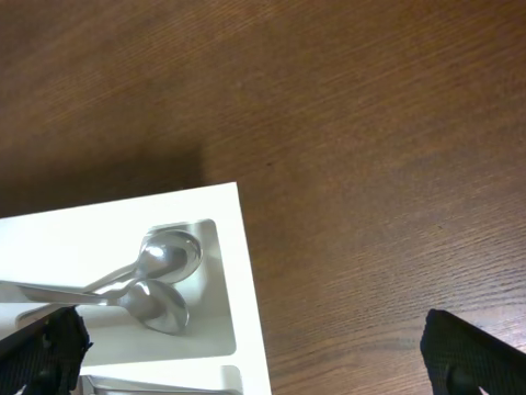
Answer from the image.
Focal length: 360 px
- From the wrist camera view, is the spoon near 151,301 on the gripper's left side? (yes/no)
- yes
- how much do we shift the wrist sideways to center the fingers on the utensil near 169,259
- Maybe 6.3 centimeters to the left.
